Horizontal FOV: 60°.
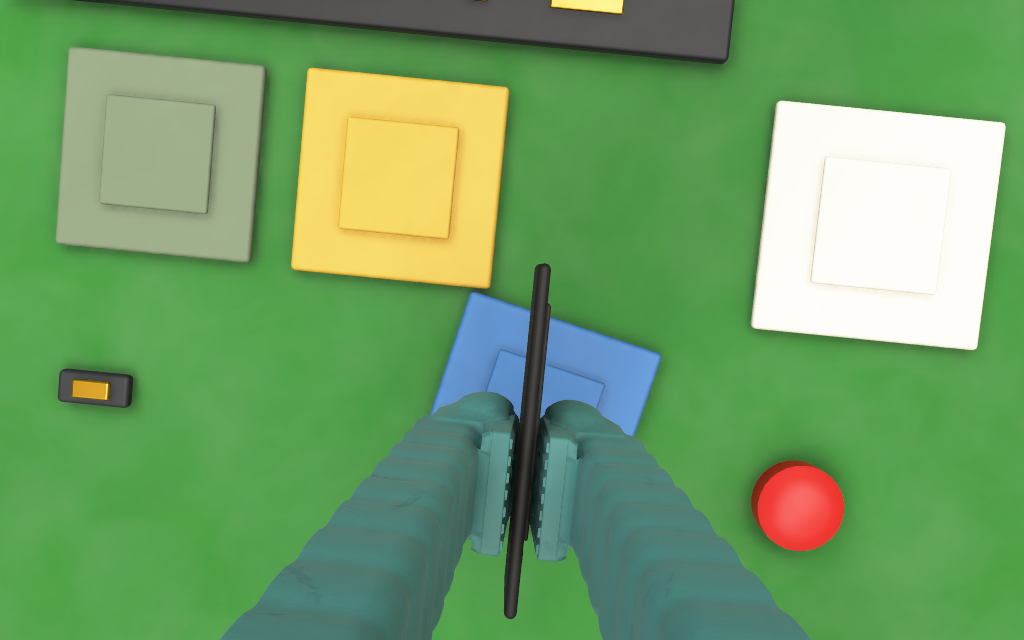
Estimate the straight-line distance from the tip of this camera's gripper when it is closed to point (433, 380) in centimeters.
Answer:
9.2

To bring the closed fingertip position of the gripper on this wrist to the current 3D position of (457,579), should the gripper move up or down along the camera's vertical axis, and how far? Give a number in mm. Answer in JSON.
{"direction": "down", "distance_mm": 61}

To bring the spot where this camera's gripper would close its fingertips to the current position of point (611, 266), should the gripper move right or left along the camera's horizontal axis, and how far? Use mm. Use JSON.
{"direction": "right", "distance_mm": 38}

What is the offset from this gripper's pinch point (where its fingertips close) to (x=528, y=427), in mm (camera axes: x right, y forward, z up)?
(1, -29, 18)

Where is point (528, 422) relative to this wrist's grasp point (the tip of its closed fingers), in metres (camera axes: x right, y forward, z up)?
(0.001, -0.029, 0.020)

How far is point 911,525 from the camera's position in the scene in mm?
382

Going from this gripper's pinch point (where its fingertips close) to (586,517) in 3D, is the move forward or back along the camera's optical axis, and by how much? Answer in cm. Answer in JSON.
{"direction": "back", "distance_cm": 5.9}

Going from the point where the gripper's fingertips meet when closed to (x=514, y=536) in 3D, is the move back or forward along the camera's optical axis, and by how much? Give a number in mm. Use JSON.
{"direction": "back", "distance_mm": 27}

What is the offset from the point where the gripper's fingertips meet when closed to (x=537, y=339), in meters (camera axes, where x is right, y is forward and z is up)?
(0.004, -0.031, 0.045)

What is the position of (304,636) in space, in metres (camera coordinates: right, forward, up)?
(-0.028, 0.121, -0.043)

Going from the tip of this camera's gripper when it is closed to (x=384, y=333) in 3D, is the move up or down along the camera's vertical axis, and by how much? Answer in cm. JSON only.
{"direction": "up", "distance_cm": 4.5}

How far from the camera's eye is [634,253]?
37.5 cm

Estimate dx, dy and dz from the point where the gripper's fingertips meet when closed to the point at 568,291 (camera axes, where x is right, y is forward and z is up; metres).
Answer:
(0.020, 0.078, 0.063)

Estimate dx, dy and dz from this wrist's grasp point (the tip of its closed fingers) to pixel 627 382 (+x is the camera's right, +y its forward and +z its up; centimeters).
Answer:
(4.4, 7.5, 2.4)

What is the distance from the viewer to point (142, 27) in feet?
1.22

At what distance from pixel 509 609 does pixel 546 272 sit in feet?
0.34

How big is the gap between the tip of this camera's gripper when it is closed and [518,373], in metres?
0.08

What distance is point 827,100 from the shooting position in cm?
37.1
